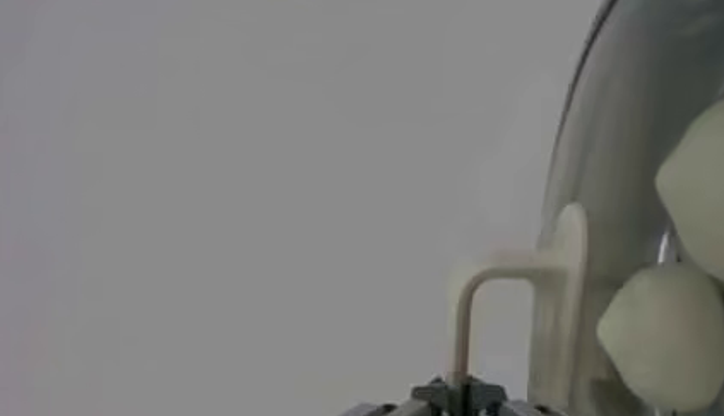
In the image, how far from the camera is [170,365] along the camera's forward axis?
0.540 meters

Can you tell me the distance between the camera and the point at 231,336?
0.534m

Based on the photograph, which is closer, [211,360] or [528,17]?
[528,17]

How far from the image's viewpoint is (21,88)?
52.2 cm

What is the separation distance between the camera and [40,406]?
55.0 centimetres

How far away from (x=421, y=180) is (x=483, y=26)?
0.144 meters

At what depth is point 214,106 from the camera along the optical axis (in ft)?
1.694

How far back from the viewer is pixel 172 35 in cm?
51.3

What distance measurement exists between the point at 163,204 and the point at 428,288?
249mm

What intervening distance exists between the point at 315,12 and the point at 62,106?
0.231 m

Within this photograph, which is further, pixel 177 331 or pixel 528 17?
pixel 177 331

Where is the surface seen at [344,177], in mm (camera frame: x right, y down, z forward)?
(-14, -27, 514)

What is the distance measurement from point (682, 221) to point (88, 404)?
21.25 inches

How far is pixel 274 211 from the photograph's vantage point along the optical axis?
521mm

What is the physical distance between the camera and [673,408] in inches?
9.22

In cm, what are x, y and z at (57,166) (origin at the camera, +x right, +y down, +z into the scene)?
(-26.2, -3.4, 52.7)
